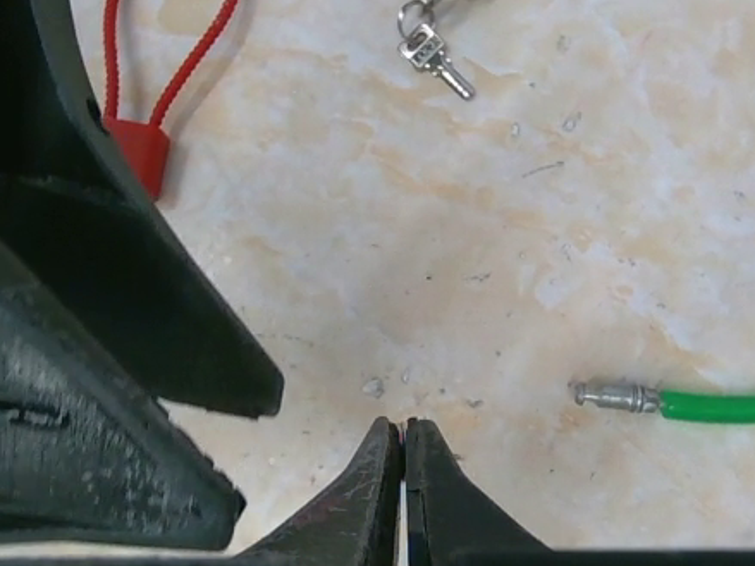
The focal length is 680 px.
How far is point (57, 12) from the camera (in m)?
0.148
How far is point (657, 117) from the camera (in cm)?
29.6
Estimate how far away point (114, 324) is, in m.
0.161
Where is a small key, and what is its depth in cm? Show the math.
Position in the image: (423, 49)
Endpoints: (411, 34), (468, 99)
Size in the image = sqrt((468 - 411)^2 + (99 - 34)^2) = 86 px
Physical size: about 4.0 cm
Depth = focal length * physical size / size in the image = 680 * 4.0 / 86 = 31.6 cm
